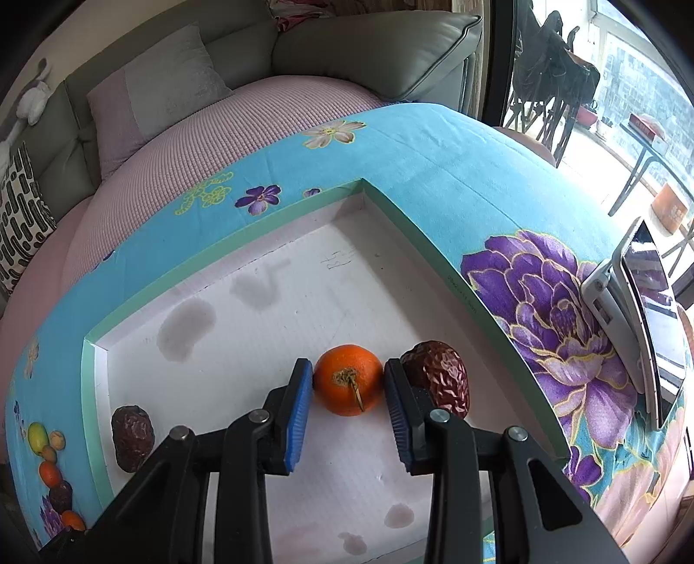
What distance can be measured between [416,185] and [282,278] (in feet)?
0.468

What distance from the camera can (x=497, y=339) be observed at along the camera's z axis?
0.410 feet

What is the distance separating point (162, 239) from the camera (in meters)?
0.239

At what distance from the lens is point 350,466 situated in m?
0.123

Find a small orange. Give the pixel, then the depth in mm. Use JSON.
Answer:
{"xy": [348, 378], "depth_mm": 116}

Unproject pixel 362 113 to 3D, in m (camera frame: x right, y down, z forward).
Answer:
(0.024, -0.266, 0.316)

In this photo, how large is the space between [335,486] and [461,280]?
0.440 ft

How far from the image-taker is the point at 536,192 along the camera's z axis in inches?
7.68

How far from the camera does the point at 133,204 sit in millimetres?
305

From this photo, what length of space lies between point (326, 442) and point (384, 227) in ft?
0.498

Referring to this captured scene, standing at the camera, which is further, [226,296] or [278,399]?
[226,296]

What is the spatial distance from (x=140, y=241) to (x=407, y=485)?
14.03 inches

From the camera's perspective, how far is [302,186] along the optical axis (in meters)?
0.240

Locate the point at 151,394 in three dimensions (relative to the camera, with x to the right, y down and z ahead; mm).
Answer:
(-149, 74, 154)

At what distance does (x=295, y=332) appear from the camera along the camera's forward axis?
166 mm

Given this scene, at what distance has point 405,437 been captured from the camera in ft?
0.249

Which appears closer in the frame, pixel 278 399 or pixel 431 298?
pixel 278 399

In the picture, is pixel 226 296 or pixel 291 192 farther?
pixel 291 192
